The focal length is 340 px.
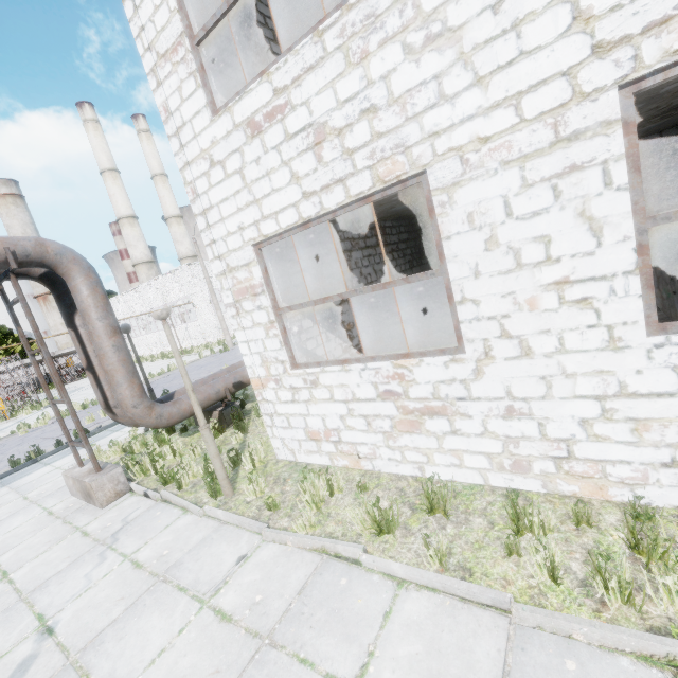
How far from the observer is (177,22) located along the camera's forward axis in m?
4.82

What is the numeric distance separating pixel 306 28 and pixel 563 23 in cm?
860

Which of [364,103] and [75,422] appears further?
[75,422]

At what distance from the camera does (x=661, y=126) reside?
26.9ft

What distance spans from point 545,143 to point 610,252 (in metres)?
1.14

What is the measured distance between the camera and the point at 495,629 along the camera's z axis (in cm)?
276

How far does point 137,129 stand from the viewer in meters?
49.2

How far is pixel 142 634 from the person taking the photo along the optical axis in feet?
12.0

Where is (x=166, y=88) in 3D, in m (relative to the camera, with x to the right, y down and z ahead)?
(-2.70, -3.92, 5.31)

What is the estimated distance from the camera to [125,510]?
6.36 metres

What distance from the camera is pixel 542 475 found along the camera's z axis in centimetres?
396

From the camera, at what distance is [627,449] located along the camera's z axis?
3.42 meters

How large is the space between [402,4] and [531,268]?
9.46ft

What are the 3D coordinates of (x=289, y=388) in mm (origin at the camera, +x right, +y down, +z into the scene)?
(-851, 851, 5855)

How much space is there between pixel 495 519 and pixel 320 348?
4.80m

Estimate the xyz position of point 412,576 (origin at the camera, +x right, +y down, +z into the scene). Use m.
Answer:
(0.72, 2.33, 3.32)

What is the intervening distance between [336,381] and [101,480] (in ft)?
17.4

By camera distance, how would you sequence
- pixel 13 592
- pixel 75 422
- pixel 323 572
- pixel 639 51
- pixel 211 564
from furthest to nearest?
pixel 75 422 > pixel 13 592 > pixel 211 564 > pixel 323 572 > pixel 639 51

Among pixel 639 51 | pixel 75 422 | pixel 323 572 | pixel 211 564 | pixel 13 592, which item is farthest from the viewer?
pixel 75 422

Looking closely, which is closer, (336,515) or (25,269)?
(336,515)

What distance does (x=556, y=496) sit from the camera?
3902 millimetres

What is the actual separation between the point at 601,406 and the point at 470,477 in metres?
1.80
